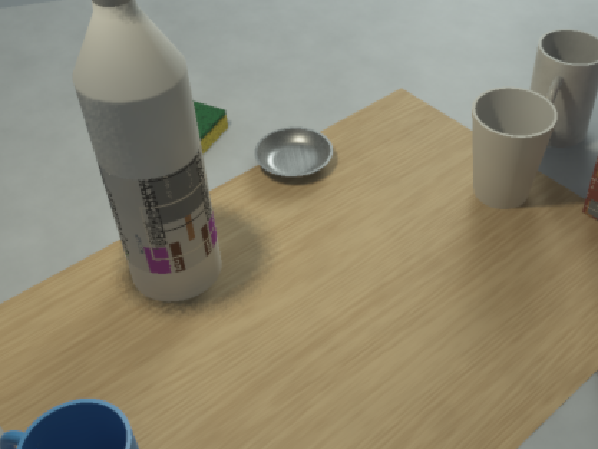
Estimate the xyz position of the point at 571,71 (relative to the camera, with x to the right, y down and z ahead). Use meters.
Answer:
(0.300, -0.170, 0.832)

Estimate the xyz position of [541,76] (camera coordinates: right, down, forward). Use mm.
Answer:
(276, -169, 863)

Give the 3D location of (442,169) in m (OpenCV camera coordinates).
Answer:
(0.165, -0.063, 0.885)

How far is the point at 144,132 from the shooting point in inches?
24.62

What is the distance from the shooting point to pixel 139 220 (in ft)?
2.268

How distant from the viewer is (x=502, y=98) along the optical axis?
815 millimetres

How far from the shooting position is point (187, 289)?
0.758 metres

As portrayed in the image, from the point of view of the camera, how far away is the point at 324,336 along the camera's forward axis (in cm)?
72.4

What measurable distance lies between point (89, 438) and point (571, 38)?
67.1cm

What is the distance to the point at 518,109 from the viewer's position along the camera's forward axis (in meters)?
0.820

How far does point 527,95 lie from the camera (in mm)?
806

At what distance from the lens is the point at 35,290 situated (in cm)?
78.6

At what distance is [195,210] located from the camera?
706mm
